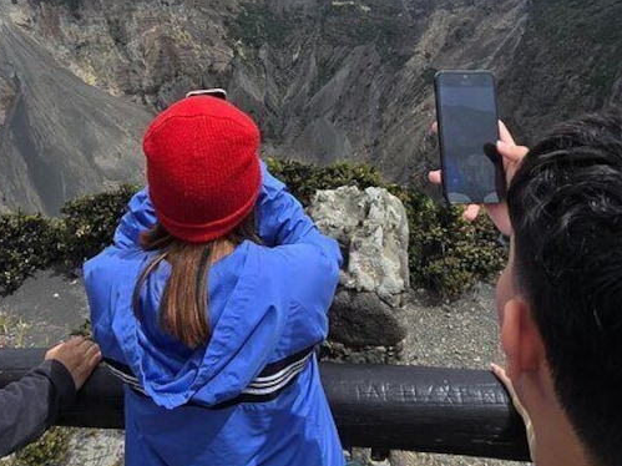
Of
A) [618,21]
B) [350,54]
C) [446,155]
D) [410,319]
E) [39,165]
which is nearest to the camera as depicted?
[446,155]

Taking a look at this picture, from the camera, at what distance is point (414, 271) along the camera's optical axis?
7.54 meters

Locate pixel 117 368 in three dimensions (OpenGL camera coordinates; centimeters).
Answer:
(-52, -36, -167)

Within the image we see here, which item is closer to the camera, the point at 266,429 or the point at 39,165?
the point at 266,429

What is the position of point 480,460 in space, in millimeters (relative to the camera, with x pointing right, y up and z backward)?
(1302, -1767, -5276)

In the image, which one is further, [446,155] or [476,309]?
[476,309]

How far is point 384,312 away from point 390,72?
57.7m

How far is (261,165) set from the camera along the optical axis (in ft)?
5.47

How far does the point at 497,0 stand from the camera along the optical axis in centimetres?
6002

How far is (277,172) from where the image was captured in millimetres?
7957

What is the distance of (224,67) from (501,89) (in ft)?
72.9

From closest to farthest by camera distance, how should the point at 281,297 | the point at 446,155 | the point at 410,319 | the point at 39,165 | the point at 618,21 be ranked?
the point at 281,297 < the point at 446,155 < the point at 410,319 < the point at 39,165 < the point at 618,21

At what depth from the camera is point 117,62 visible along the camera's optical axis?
45713 millimetres

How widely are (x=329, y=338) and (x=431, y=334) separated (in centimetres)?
293

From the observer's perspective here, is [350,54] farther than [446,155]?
Yes

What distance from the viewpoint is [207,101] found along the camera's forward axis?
1.58 m

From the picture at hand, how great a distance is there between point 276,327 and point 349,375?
55 centimetres

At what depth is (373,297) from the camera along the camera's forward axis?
4.22 m

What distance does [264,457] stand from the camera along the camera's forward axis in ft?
5.66

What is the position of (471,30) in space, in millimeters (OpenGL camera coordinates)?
(14577, 18571, -58742)

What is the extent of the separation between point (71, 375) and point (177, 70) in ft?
166

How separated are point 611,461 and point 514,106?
46460 millimetres

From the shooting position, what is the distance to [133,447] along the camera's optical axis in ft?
5.83
